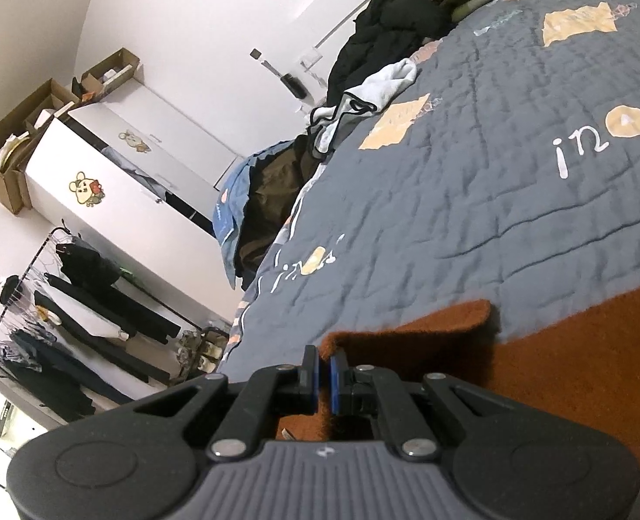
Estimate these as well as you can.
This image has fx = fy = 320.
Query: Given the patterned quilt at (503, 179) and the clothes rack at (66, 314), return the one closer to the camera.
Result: The closer one is the patterned quilt.
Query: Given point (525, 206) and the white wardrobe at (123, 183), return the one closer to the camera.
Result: The closer one is point (525, 206).
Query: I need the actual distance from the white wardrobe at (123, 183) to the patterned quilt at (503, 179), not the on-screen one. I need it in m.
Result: The distance is about 1.866 m.
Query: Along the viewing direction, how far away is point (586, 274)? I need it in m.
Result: 0.192 m, roughly.
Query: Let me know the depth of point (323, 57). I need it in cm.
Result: It's 157.2 cm away.
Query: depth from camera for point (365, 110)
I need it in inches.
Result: Somewhere near 33.9 in.
